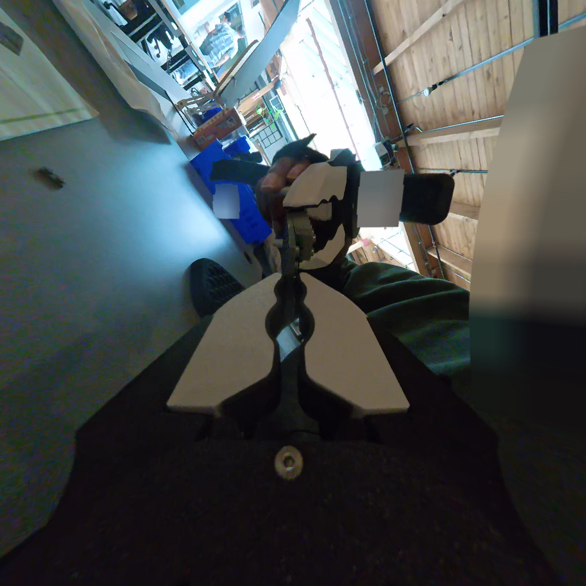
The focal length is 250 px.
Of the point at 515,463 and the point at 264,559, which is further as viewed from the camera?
the point at 515,463

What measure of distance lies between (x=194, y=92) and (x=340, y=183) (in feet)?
16.60

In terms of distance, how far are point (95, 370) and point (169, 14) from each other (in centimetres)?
378.0

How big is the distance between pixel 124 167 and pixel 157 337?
0.762 feet

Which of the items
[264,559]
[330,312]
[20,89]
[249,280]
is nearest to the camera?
[264,559]

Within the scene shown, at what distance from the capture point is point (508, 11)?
2.24 m

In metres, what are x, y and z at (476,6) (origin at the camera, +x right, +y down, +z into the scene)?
(1.817, -2.838, 2.433)

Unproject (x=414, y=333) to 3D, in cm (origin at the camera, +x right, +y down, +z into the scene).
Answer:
(15.7, 5.2, 31.9)

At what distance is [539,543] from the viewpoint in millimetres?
149

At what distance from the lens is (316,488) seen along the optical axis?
0.04 metres

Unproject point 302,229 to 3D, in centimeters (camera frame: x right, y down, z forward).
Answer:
(0.5, -3.6, 13.9)

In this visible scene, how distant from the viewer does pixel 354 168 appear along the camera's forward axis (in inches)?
8.99

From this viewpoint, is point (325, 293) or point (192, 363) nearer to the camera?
point (192, 363)

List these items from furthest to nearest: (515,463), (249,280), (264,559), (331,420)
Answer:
(249,280) → (515,463) → (331,420) → (264,559)

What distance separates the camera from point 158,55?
11.605 ft

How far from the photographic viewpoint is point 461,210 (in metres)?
3.99

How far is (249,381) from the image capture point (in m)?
0.07

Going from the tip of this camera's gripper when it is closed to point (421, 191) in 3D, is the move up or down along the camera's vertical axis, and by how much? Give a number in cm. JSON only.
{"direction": "up", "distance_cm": 8.5}

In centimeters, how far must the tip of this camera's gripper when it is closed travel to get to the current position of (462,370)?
20.6

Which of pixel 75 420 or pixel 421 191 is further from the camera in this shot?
pixel 421 191

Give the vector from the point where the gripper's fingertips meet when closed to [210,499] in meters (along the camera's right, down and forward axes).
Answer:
(-0.013, 0.046, -0.100)

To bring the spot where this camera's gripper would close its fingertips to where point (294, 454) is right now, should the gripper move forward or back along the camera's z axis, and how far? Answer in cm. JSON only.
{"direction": "back", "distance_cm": 9.3}

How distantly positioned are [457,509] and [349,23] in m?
5.41

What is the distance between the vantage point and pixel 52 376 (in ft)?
0.44

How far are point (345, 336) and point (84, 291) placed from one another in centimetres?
19.2

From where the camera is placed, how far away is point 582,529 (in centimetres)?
14.7

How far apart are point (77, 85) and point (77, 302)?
312mm
